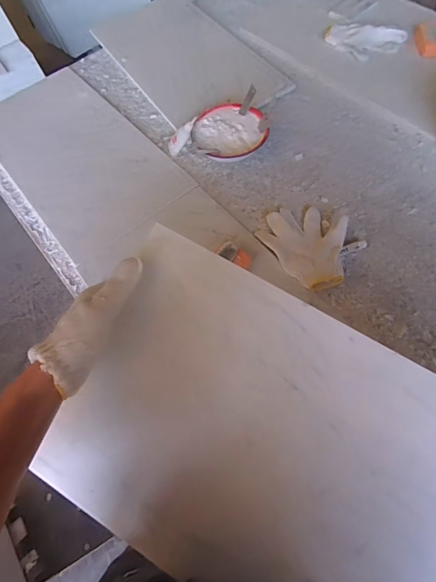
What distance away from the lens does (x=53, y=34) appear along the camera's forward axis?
87.10 inches

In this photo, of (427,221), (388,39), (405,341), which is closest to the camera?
(405,341)

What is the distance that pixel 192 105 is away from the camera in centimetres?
89.9

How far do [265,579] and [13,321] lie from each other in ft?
5.117

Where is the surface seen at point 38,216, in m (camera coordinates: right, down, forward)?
(-0.386, -0.160, 0.784)

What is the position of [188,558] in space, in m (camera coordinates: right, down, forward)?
(-0.029, 0.262, 0.358)

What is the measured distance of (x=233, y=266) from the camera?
0.349m

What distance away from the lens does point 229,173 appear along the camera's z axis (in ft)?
2.616

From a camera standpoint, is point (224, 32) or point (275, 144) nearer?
point (275, 144)

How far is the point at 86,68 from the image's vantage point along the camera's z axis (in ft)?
3.364

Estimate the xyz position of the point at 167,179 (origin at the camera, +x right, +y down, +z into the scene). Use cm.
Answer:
(-10.8, -23.9, 78.5)

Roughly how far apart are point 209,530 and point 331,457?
139 mm

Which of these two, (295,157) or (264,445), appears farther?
(295,157)

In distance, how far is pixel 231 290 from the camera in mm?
350

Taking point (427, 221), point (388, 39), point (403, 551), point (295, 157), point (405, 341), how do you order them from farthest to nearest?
point (388, 39)
point (295, 157)
point (427, 221)
point (405, 341)
point (403, 551)

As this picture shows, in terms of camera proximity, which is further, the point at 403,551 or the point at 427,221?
the point at 427,221

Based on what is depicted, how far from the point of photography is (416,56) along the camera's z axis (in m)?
0.905

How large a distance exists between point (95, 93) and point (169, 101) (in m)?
0.202

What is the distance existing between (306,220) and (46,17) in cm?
237.7

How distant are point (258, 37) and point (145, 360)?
102.6 cm

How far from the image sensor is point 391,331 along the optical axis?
595 millimetres

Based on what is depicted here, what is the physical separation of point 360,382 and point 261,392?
0.091 m

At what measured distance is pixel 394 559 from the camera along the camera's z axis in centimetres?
33.1
